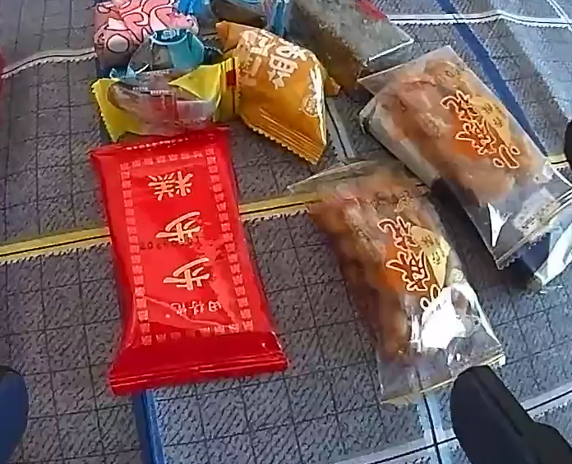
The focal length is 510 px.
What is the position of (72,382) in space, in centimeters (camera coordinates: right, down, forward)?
(-7.9, 5.7, 17.1)

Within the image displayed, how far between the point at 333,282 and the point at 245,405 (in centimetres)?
5.8

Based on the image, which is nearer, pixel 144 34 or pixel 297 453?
pixel 297 453

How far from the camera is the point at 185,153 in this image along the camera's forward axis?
204 millimetres

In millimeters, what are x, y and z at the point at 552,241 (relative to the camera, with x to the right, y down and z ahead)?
(114, 4, 195)

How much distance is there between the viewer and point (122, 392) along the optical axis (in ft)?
0.548

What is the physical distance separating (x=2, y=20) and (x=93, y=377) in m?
0.225

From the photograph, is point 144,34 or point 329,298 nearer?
point 329,298

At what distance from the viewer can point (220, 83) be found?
19.9cm

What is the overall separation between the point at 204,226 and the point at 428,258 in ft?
0.279

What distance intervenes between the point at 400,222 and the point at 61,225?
13.8 cm

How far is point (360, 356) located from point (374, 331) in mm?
11

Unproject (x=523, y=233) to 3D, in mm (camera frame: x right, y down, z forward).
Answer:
(98, 1, 192)

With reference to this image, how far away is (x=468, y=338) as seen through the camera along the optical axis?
0.589 ft

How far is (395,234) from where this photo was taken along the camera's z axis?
0.185 meters

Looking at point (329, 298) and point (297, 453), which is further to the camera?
point (329, 298)

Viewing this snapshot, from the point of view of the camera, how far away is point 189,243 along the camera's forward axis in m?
0.185

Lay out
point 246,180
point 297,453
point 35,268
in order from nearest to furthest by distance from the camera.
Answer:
point 297,453, point 35,268, point 246,180

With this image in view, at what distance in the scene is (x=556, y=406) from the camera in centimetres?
18.0

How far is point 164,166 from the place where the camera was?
0.201 m

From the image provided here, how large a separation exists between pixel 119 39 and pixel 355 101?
118mm

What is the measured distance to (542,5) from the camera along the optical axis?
294mm

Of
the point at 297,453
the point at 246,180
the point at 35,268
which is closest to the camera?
the point at 297,453
